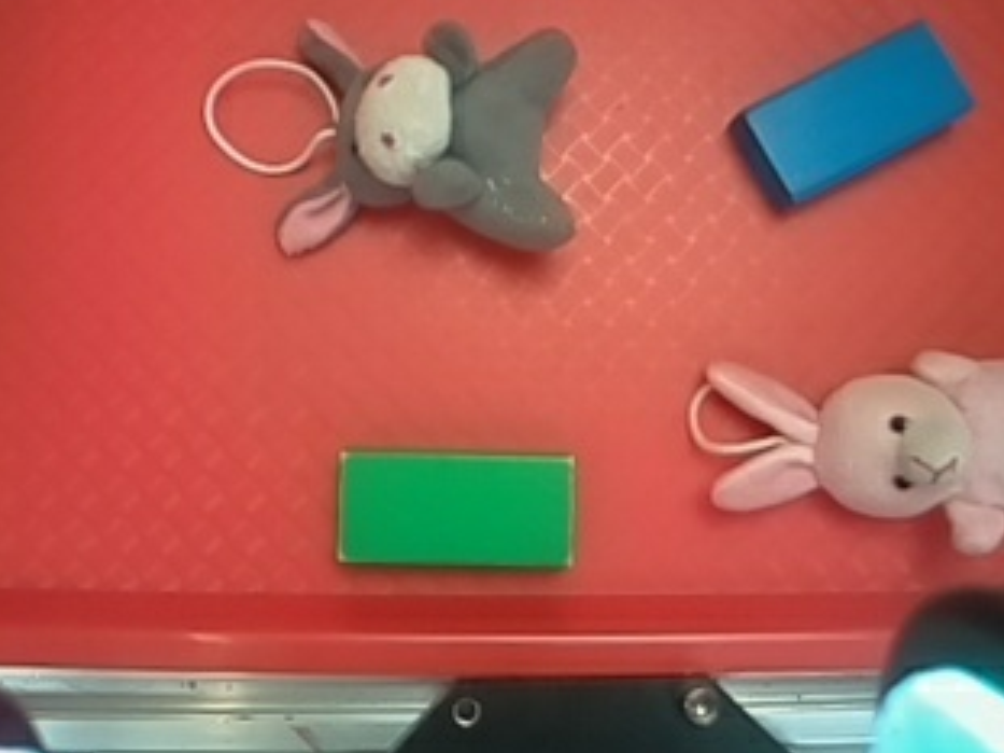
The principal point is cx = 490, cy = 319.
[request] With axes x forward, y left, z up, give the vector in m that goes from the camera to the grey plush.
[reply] (0.271, 0.011, 0.047)
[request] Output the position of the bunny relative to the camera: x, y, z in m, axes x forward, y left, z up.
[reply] (0.261, -0.108, -0.029)
